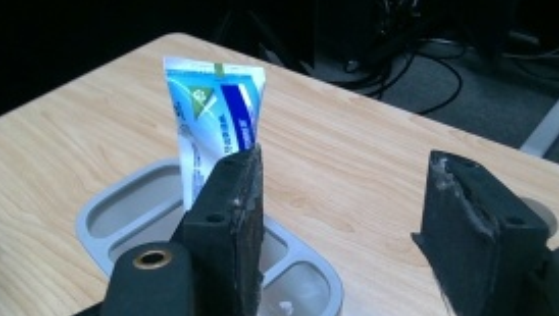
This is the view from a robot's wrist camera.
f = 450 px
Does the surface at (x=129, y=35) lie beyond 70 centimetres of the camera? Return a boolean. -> True
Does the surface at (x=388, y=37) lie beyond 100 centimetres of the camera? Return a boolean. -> True
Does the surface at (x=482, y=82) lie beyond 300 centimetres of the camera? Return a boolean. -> False
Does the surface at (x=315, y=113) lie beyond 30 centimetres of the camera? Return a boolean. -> True
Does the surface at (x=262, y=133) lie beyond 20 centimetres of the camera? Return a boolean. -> True
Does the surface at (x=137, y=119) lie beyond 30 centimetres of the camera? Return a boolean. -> True
